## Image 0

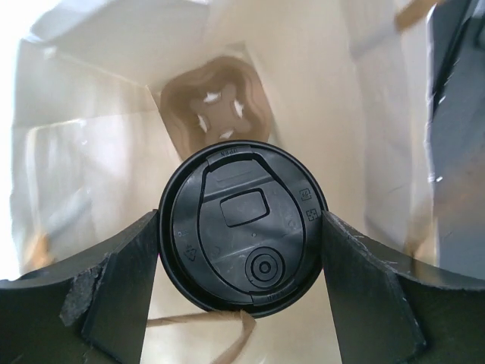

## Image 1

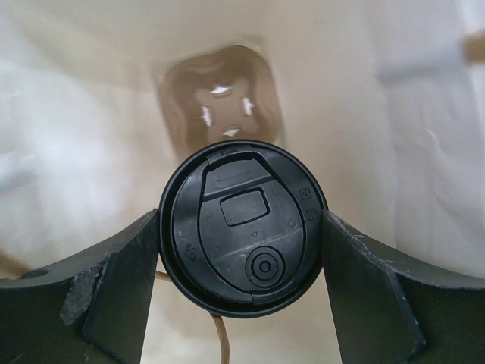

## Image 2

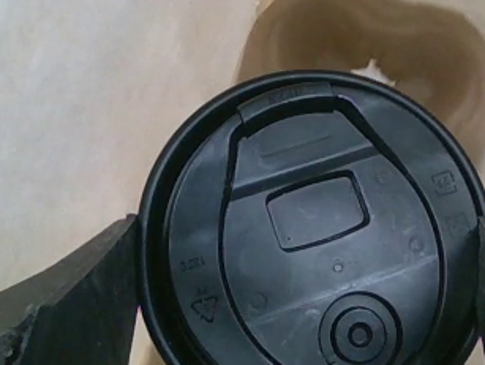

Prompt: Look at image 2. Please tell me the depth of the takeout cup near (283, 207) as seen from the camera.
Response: 13.9 cm

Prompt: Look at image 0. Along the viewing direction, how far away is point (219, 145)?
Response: 14.1 cm

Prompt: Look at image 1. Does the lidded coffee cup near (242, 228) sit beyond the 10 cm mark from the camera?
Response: Yep

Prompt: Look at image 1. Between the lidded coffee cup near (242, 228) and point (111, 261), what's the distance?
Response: 6.1 cm

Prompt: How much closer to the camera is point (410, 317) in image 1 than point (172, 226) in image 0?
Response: 6.4 cm

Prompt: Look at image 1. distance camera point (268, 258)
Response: 13.4 cm

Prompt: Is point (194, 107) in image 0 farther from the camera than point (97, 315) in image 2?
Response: Yep

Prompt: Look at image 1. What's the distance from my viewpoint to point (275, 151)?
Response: 14.5 cm

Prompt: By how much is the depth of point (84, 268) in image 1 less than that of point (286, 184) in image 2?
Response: 6.2 cm

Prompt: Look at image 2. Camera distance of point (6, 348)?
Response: 8.3 cm

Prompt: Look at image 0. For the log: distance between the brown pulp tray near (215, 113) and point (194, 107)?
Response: 2.0 cm

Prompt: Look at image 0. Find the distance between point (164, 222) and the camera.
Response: 13.5 cm

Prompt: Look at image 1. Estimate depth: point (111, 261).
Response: 9.0 cm

